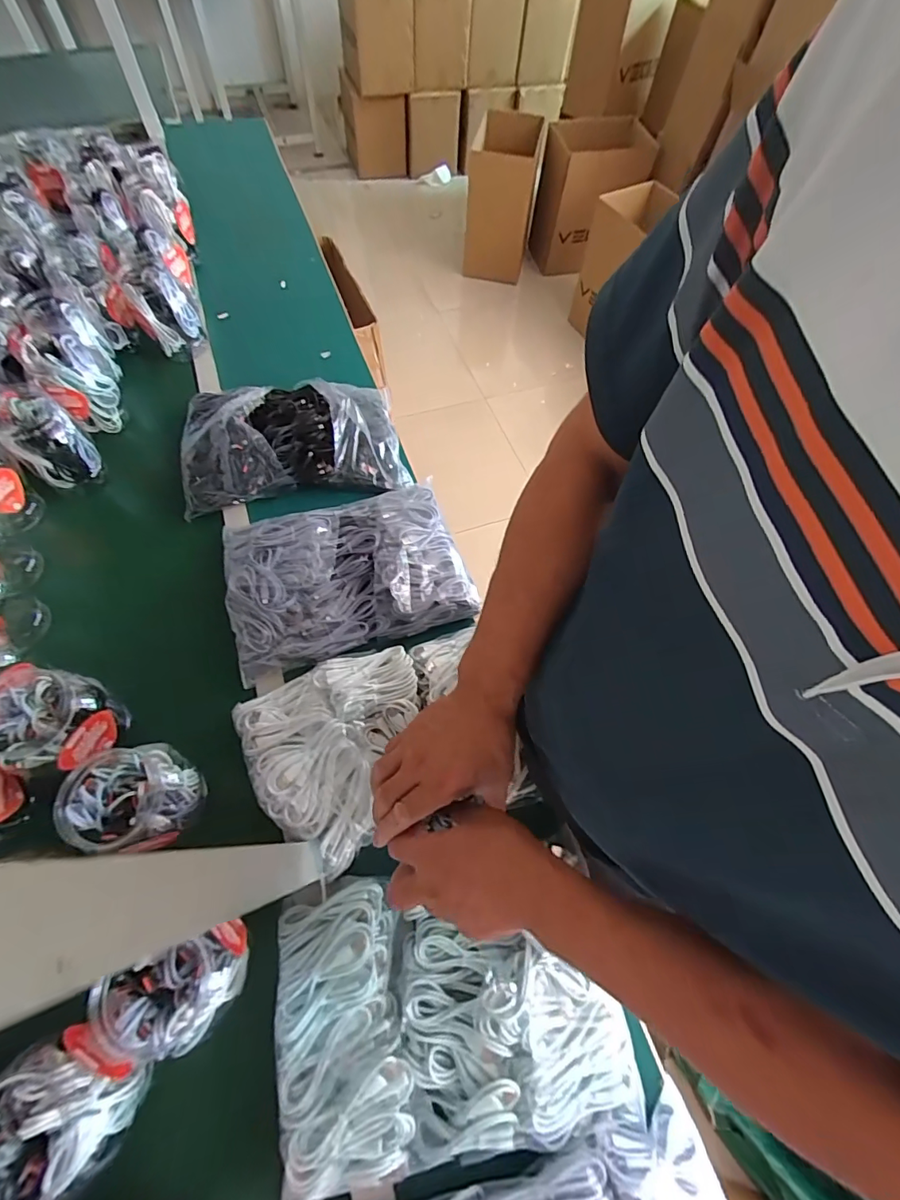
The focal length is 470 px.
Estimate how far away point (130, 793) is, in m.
0.47
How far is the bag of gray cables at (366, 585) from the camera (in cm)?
71.0
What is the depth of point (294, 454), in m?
0.77
